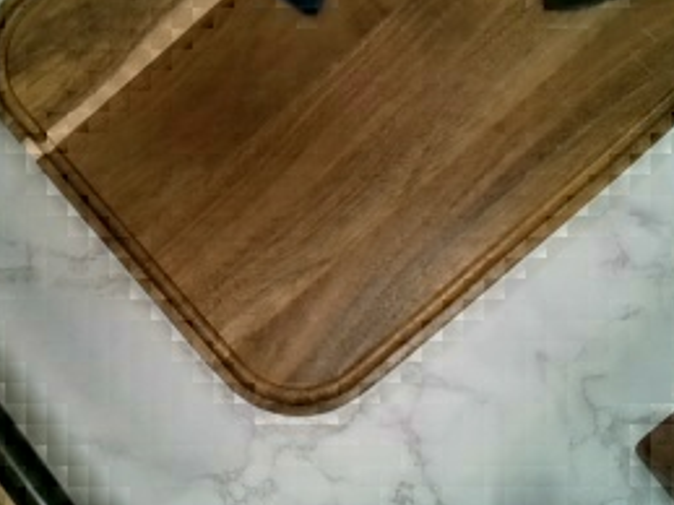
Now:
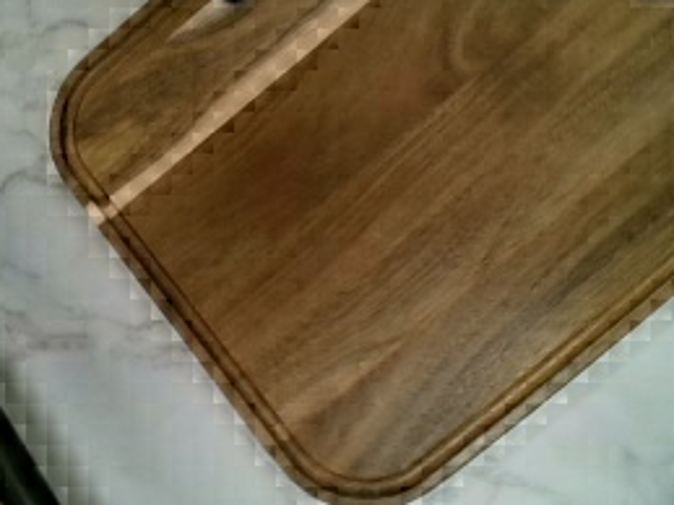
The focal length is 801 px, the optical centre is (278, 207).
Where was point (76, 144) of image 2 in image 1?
[9, 80]
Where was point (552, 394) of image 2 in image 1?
[464, 308]
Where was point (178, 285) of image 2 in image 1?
[119, 217]
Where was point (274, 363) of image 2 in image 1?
[214, 287]
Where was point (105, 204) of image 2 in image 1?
[42, 140]
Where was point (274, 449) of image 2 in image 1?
[217, 365]
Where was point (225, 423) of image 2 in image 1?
[169, 343]
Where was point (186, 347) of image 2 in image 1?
[128, 275]
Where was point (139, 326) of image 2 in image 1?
[82, 257]
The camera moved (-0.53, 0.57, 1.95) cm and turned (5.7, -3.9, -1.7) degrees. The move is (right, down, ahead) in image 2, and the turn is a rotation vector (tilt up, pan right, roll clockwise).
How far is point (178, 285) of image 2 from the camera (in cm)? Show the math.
Match in image 1: (119, 217)
Lens distortion: small
Without the rotation = (119, 217) rotated by (-5.7, 3.9, 1.7) degrees = (173, 293)
Parallax in y = 293 - 285 = 8 px, too small to triangulate
Estimated depth ~ 44.6 cm
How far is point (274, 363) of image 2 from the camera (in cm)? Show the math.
Match in image 1: (214, 287)
Lens distortion: small
Without the rotation = (214, 287) rotated by (-5.7, 3.9, 1.7) degrees = (265, 367)
Parallax in x = 265 - 274 = -9 px, too small to triangulate
Estimated depth ~ 43.0 cm
